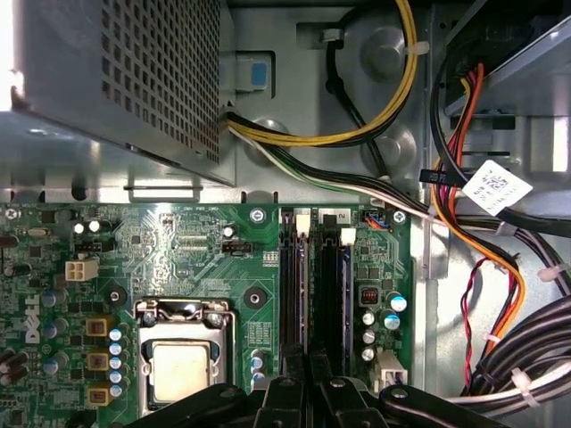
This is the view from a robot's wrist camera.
Q: Camera-wise, the motherboard at [197, 251] or the spot at pixel [294, 409], which is closer?
A: spot at pixel [294, 409]
Q: Depth estimate for the processor socket at [183, 361], please. Measure in centimeters. Number only.
A: 18.1
Q: Between the processor socket at [183, 361] and the motherboard at [197, 251], how far is it (centimeters)? Number only.
A: 5.7
